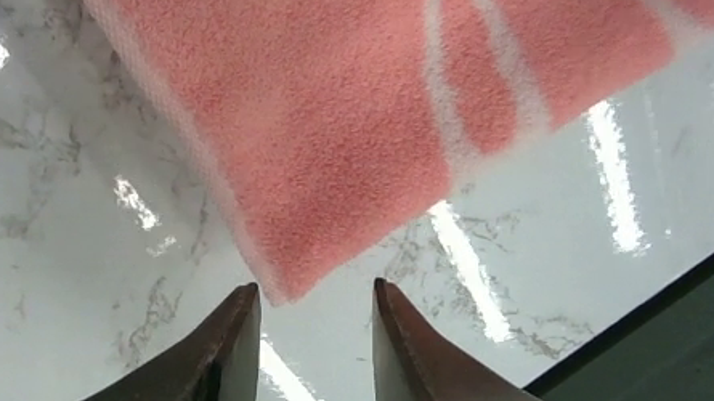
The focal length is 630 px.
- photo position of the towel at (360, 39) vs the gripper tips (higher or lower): higher
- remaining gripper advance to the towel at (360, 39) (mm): 64
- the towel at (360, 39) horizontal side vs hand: right
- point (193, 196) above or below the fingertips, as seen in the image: above
